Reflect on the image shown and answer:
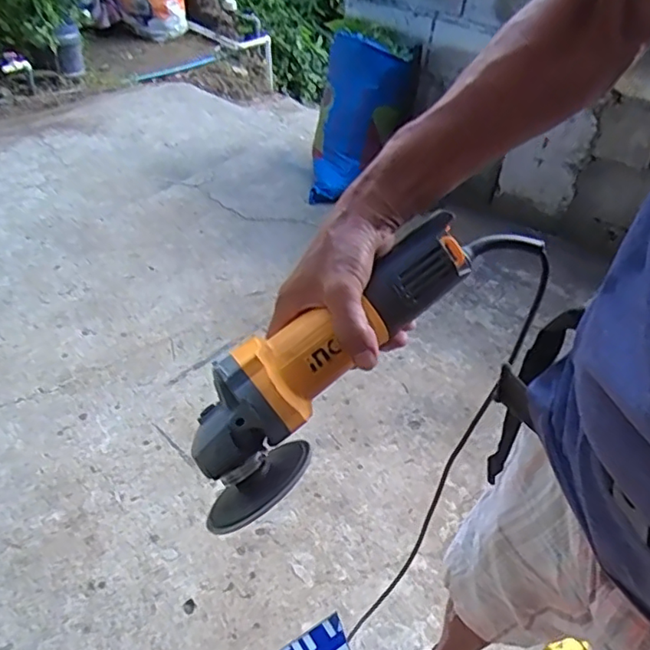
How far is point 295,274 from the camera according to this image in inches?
16.97

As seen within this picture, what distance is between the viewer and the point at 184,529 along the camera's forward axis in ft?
4.072

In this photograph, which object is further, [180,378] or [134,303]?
[134,303]

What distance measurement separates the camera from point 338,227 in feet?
1.359

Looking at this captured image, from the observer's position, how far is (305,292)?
42.4 cm

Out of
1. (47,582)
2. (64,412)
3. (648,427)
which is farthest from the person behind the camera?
(64,412)

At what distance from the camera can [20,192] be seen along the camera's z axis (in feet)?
7.641

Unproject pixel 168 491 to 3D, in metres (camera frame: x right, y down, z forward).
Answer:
(-0.363, 0.386, 1.313)

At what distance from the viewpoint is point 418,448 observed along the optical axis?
4.733 ft

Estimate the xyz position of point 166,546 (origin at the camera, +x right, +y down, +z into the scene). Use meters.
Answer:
(-0.338, 0.474, 1.209)

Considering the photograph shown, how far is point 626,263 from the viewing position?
320mm

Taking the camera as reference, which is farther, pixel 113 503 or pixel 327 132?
pixel 327 132

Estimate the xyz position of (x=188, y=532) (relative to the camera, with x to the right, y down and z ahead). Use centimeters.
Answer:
(-29.8, 45.2, 123.4)

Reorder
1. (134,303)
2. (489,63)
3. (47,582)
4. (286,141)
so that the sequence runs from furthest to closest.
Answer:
(286,141) > (134,303) > (47,582) > (489,63)

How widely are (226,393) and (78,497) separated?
106.8cm

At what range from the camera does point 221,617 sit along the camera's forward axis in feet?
3.649

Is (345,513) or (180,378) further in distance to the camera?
(180,378)

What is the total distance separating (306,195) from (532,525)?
204.2 cm

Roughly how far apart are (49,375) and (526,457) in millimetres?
1430

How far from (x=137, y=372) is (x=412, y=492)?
0.824 m

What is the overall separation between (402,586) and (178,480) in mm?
556

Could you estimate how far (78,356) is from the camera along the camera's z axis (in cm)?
163.2

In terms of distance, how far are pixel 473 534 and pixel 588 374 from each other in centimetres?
39.3
